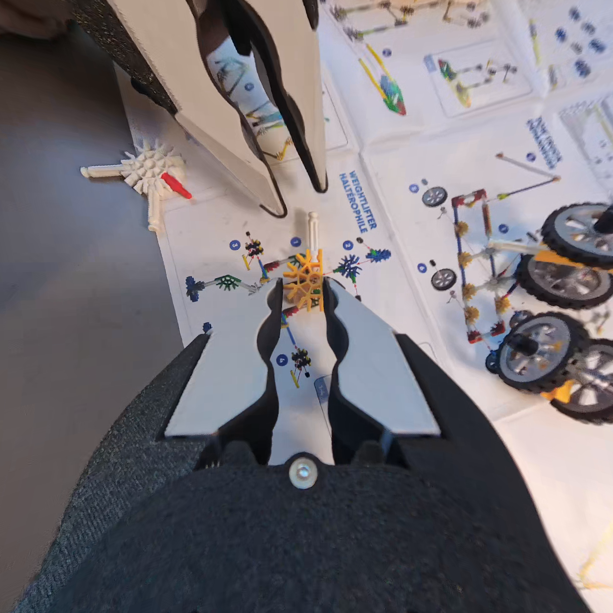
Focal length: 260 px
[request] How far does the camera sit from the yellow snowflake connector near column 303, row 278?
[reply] Around 15.4 centimetres.
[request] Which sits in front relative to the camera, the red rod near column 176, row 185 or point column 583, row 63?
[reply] Pretty sure it's the red rod near column 176, row 185.
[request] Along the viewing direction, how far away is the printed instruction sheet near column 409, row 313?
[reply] It's about 16.0 centimetres away.
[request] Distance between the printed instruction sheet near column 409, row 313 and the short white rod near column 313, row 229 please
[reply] It's about 7.9 centimetres.
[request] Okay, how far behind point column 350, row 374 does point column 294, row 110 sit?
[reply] By about 4.2 centimetres.
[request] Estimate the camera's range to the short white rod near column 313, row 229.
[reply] It's roughly 15.9 centimetres from the lens.
